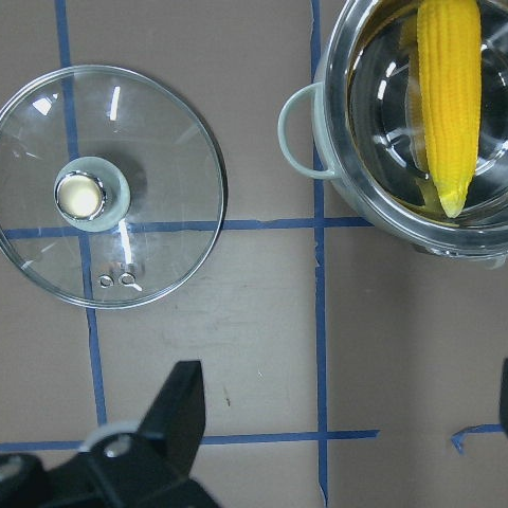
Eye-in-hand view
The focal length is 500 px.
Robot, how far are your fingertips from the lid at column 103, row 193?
35.4 centimeters
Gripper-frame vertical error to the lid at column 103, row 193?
up by 3.2 centimeters
